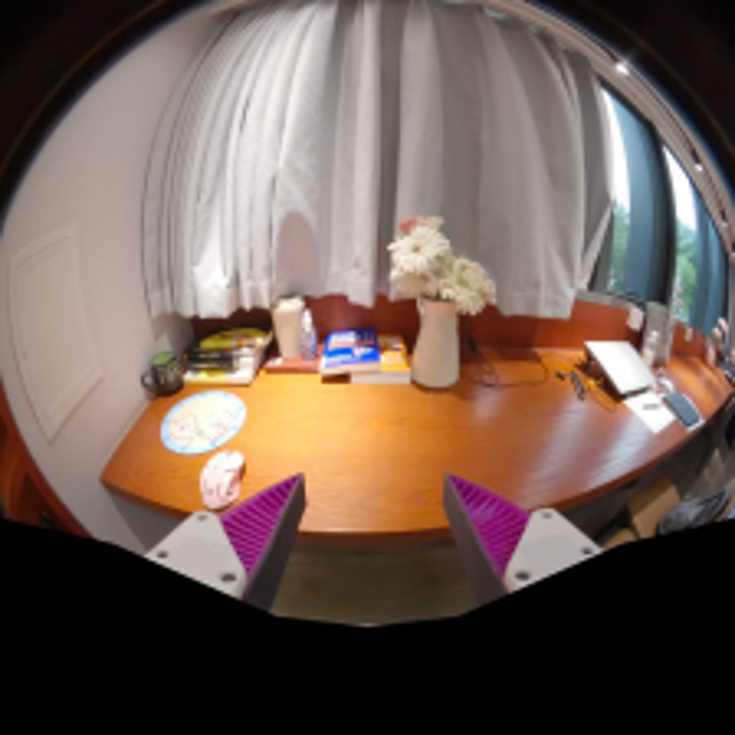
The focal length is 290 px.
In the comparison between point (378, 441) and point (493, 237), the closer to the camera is point (378, 441).
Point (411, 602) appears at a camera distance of 33.3 inches.
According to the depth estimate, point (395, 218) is 24.4 inches from the camera.
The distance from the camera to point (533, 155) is 19.3 inches.
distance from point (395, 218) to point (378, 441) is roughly 19.9 inches
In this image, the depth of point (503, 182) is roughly 21.8 inches.
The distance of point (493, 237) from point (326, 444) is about 25.6 inches.
